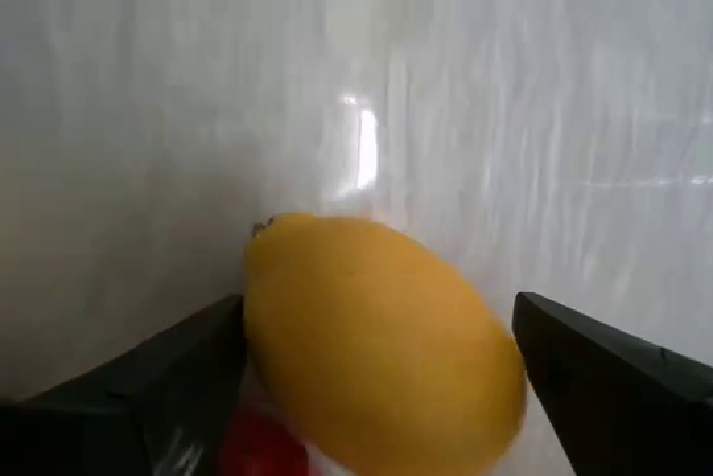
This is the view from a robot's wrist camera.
Relative to my fingertips, how far to the side is the yellow-orange fruit at column 378, row 351? Answer: Left: 3 mm
Distance of the yellow-orange fruit at column 378, row 351 from the lens? Answer: About 80 mm
